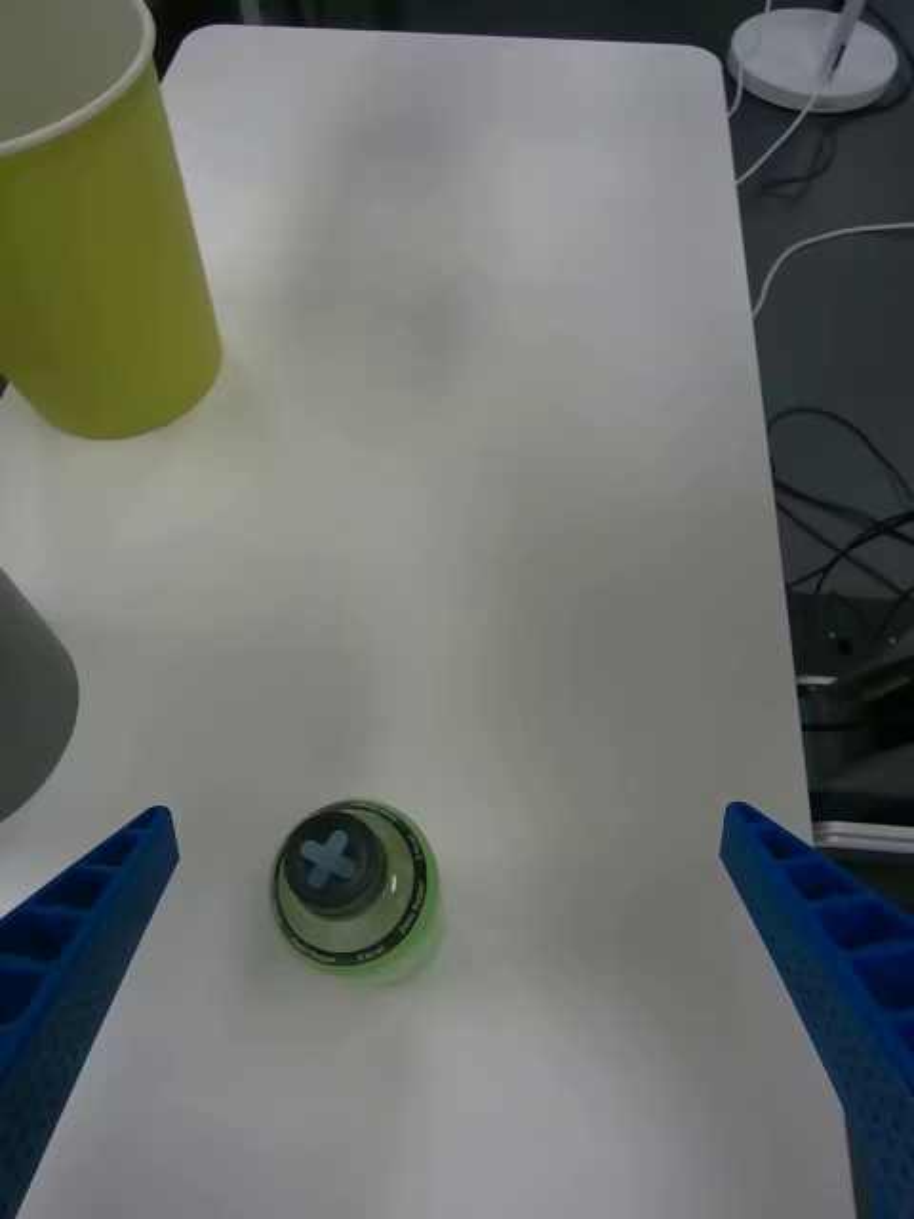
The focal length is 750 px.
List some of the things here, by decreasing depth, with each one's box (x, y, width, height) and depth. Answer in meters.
white round stand base: [727, 10, 172, 102], 2.095 m
yellow-green paper cup: [0, 0, 221, 438], 0.479 m
green bottle: [270, 800, 170, 181], 0.225 m

